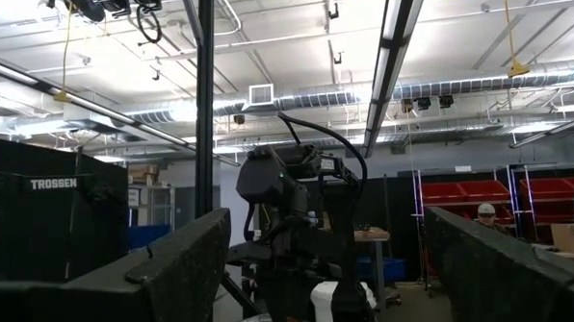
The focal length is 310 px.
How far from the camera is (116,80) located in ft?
12.80

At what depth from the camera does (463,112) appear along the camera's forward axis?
14.678ft

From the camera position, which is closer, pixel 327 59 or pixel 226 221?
pixel 226 221

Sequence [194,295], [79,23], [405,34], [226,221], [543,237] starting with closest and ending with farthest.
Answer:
1. [194,295]
2. [226,221]
3. [405,34]
4. [79,23]
5. [543,237]

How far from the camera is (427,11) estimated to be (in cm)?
278.8

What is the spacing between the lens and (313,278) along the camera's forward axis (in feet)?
1.40

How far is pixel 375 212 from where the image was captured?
430.4 cm

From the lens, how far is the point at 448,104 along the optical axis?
14.314 feet

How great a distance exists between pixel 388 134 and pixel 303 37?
2.28 meters

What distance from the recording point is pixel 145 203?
4.24 meters

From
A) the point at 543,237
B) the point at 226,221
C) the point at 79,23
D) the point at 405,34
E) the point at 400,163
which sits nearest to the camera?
the point at 226,221

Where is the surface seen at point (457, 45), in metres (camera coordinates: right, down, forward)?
(1.854, -1.252, 3.283)

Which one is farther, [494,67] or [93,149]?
[93,149]

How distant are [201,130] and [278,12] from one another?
8.158 ft

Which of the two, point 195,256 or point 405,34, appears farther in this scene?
point 405,34

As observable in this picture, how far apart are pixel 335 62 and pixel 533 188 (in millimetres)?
2923

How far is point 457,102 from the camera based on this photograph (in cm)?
446.6

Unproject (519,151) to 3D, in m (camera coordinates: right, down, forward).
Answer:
(3.588, -0.149, 4.610)

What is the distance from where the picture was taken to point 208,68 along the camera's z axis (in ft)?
2.69

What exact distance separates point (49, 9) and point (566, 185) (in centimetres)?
579.6

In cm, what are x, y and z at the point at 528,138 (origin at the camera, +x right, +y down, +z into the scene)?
(370.2, -34.0, 458.2)

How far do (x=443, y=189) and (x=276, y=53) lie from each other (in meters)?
2.79

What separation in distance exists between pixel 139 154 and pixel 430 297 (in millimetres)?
4691
